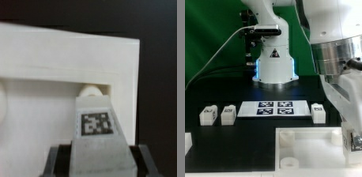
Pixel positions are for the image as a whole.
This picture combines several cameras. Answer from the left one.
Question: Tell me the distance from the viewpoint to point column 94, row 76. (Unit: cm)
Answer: approximately 12.5 cm

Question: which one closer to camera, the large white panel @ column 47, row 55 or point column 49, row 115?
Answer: the large white panel @ column 47, row 55

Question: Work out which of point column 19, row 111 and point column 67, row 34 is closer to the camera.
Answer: point column 67, row 34

